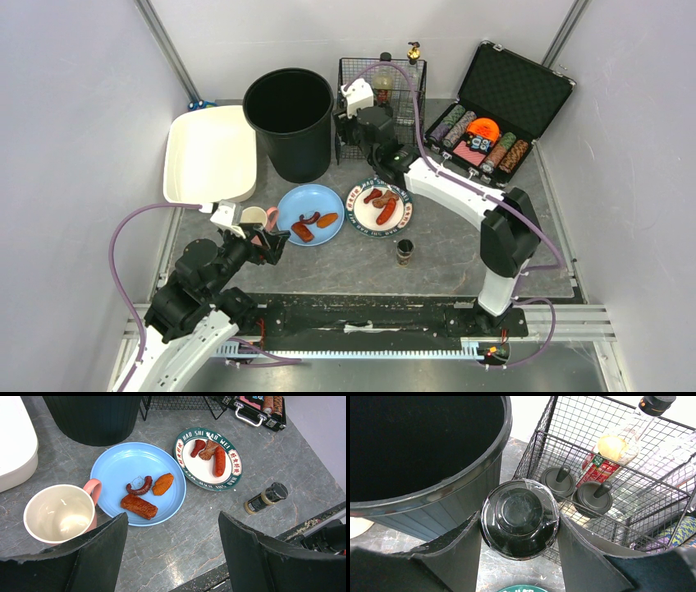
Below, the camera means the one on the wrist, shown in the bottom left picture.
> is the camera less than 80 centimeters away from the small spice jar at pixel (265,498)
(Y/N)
Y
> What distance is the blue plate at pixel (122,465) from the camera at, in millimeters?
About 395 millimeters from the camera.
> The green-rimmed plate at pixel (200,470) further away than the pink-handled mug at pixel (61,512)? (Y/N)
Y
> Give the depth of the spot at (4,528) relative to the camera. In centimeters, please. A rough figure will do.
It's 29 centimeters away.
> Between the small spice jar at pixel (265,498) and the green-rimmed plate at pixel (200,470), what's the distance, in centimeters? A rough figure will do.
roughly 17 centimeters
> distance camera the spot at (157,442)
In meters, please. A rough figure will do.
0.46 meters, roughly.
